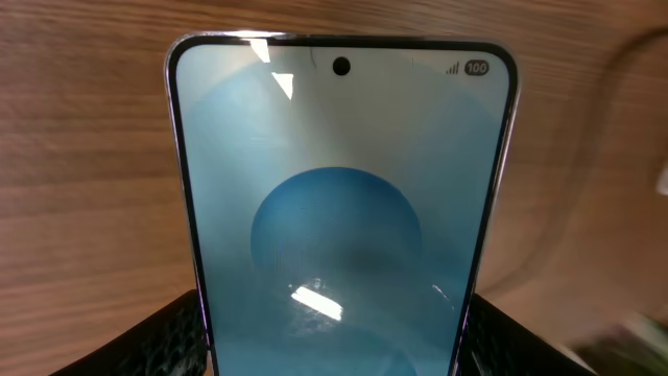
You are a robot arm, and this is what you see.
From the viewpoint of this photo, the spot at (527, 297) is 0.34 m away.
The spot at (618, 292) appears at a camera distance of 0.46 m.
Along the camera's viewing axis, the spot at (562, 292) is 0.38 m out.
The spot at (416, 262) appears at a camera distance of 0.08 m.
